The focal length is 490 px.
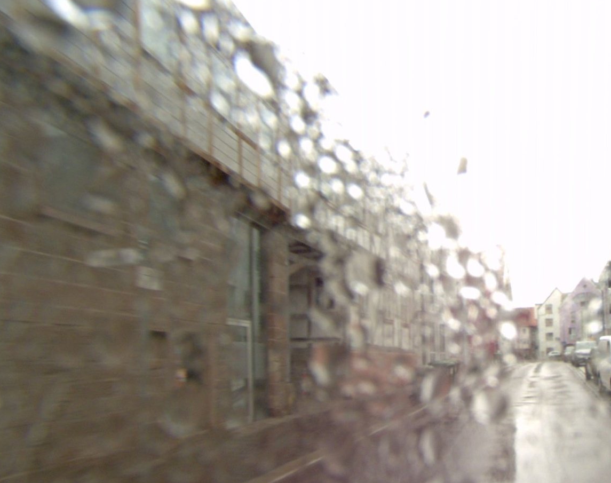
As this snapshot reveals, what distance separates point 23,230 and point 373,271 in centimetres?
1167

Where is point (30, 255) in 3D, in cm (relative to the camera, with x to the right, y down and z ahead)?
(-282, 25, 645)

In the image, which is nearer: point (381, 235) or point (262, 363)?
point (262, 363)

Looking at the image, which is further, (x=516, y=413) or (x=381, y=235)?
(x=381, y=235)

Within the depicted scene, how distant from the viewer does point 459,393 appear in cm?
1569

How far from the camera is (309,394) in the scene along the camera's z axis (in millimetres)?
14725

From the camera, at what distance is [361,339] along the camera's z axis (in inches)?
607

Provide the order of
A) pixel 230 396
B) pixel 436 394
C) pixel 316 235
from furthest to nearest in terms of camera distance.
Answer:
1. pixel 436 394
2. pixel 316 235
3. pixel 230 396

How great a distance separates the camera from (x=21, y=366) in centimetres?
606

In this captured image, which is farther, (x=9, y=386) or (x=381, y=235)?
(x=381, y=235)

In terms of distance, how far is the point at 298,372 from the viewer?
15.1 m

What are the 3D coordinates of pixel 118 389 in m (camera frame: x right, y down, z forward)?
(-2.36, 2.01, 7.12)

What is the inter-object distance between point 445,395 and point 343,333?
395 centimetres

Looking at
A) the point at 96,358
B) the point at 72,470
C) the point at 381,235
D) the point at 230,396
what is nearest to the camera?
the point at 72,470

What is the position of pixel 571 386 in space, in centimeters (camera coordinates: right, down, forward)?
(1016, 536, 1638)

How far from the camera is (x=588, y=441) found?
7124mm

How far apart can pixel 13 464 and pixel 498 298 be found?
50048 mm

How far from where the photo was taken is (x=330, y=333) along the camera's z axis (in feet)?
48.9

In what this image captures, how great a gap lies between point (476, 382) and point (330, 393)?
9092 millimetres

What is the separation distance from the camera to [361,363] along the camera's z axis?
1490cm

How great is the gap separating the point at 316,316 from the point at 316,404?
108 inches

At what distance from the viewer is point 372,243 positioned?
16.3 m

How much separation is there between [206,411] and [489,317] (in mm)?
42364
